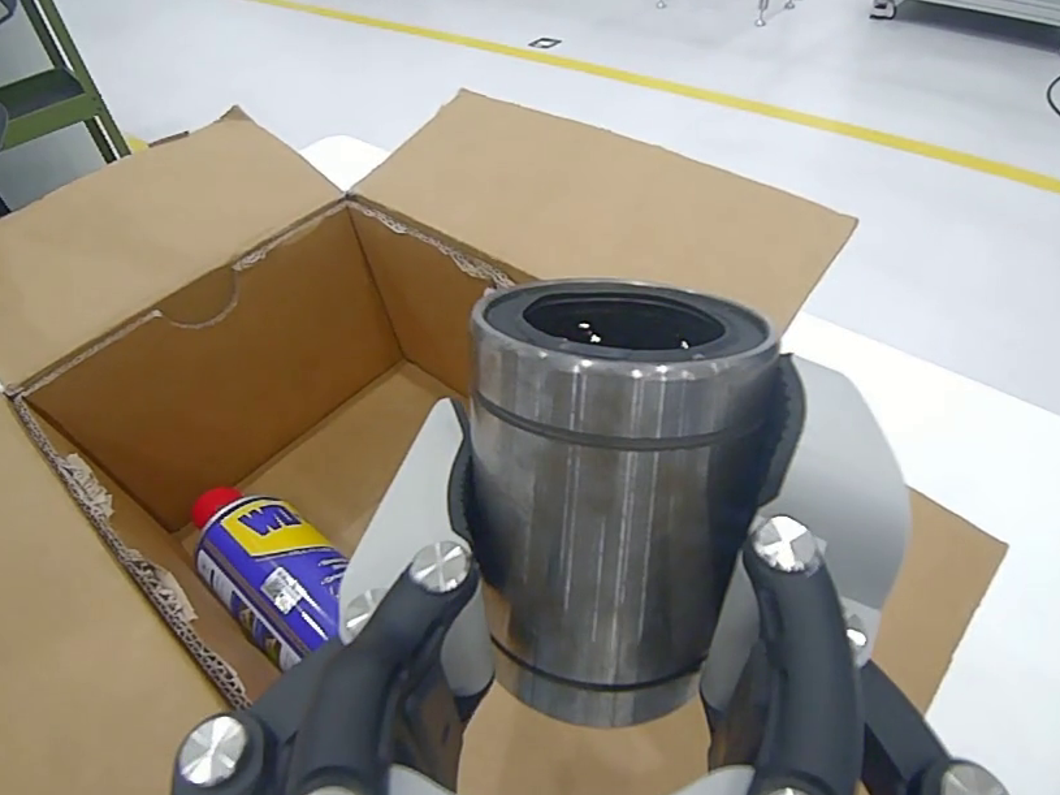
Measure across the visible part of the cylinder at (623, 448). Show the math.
Physical size ≈ 7.7 cm
Endpoints: (619, 725), (626, 283)
Apparent size = √((626 − 619)² + (725 − 283)²) = 442 px
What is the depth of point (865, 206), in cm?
180.8
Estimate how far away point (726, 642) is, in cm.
8.6
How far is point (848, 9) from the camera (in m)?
3.01
